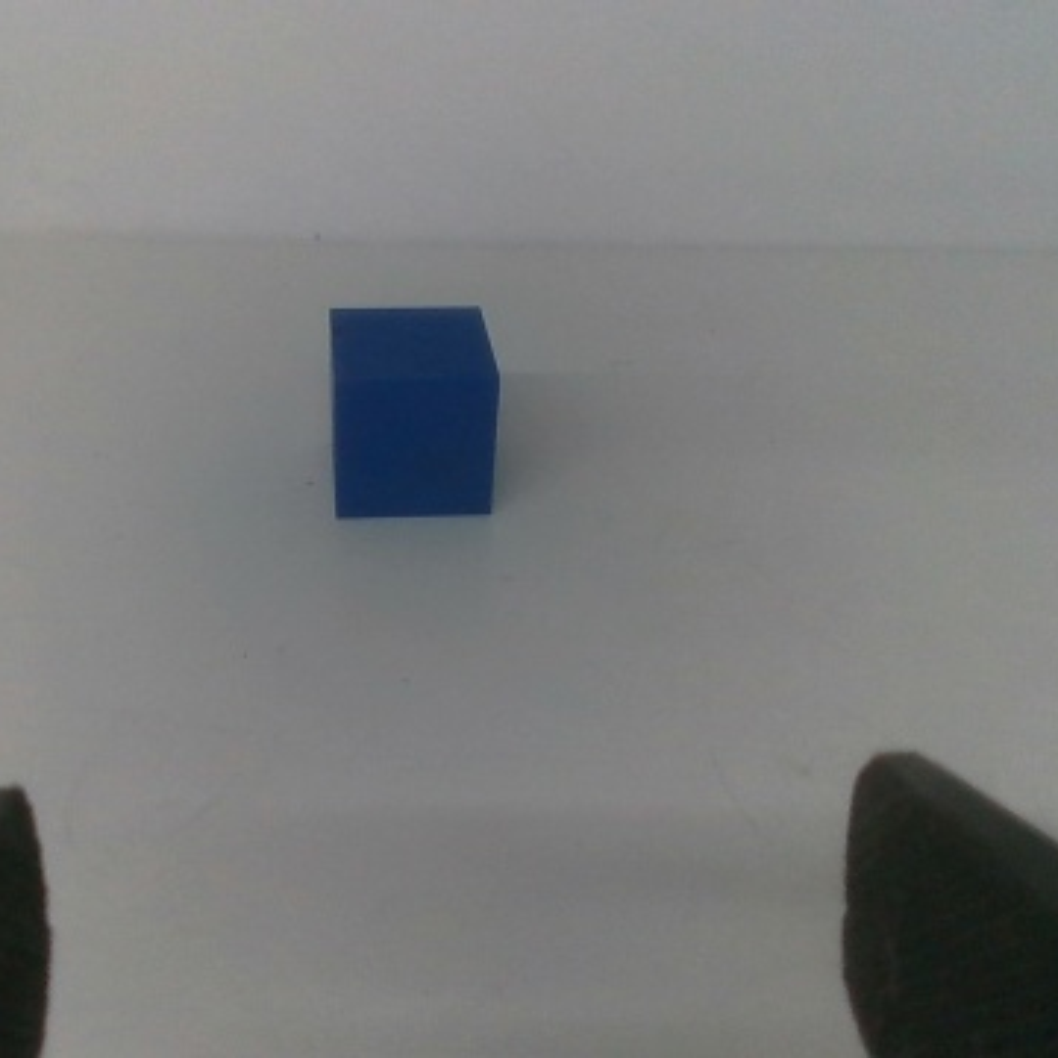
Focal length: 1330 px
Could a parallel gripper set to 100 millimeters close around the blue cube? yes
Distance of the blue cube from the lens? Report lengths in mm. Just the number. 415
